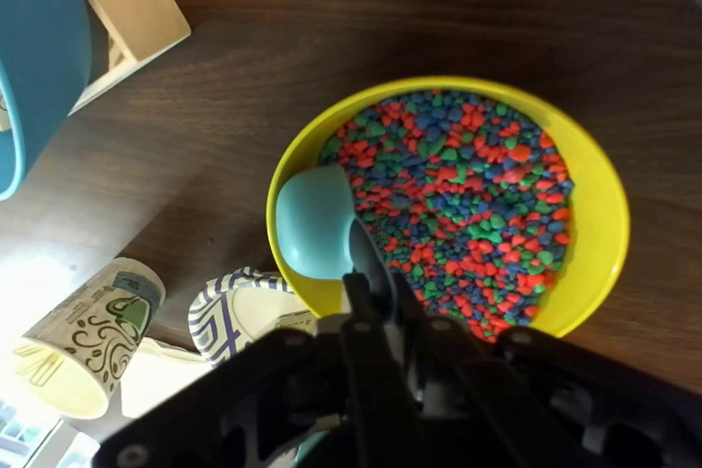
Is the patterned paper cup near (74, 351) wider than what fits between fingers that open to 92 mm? no
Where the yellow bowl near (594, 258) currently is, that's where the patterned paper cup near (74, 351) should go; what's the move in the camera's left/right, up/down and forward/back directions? right by 314 mm, up by 71 mm, back by 101 mm
